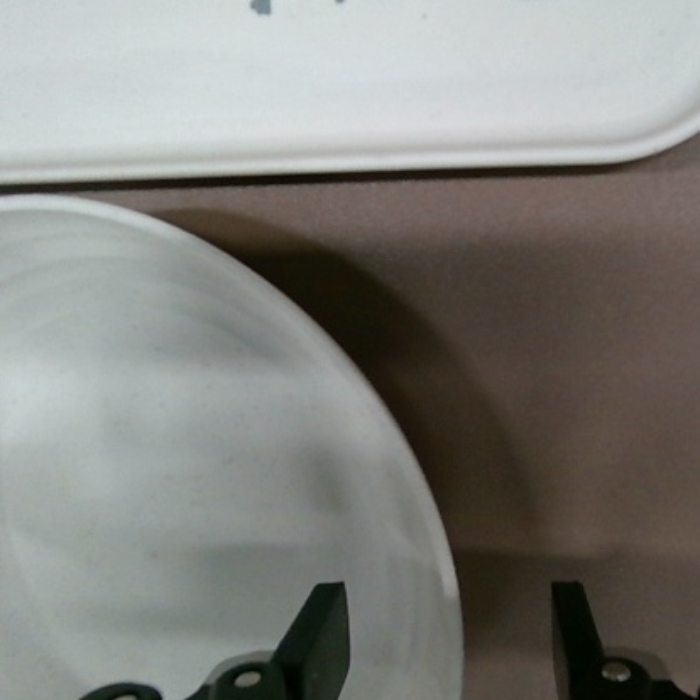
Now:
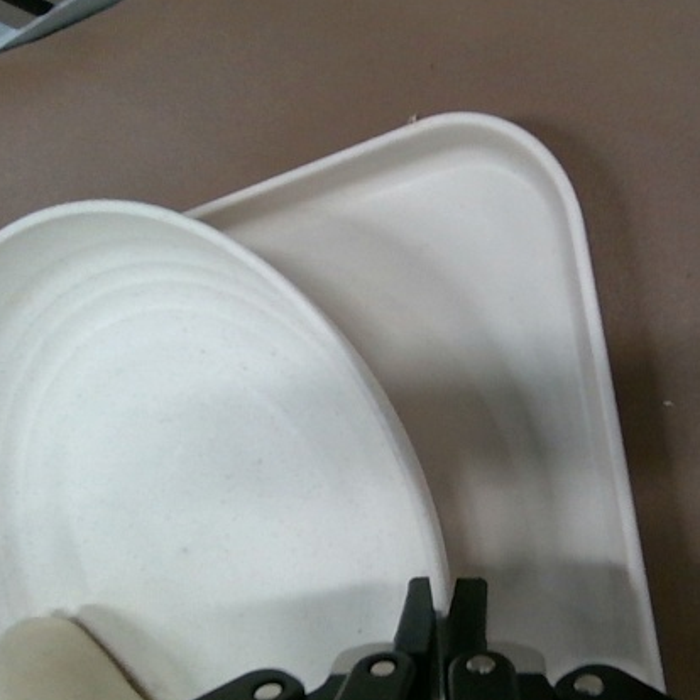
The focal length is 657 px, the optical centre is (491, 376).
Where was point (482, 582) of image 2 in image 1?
on the gripper
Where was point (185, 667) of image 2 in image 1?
out of view
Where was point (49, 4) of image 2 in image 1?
out of view
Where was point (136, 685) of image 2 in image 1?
out of view
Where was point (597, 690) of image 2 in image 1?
on the gripper
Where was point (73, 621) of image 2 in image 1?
out of view
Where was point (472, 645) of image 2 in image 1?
on the gripper
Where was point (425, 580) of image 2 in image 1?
on the gripper
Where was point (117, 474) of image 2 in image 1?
out of view
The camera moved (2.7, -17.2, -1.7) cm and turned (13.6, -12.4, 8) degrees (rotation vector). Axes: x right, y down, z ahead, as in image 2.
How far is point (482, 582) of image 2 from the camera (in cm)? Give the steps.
Same point in image 1: it moves with the camera, so can't triangulate
Depth by eye ≈ 15.4 cm
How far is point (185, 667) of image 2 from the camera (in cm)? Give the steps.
Same point in image 1: out of view, so can't triangulate
Depth by eye ≈ 18.9 cm
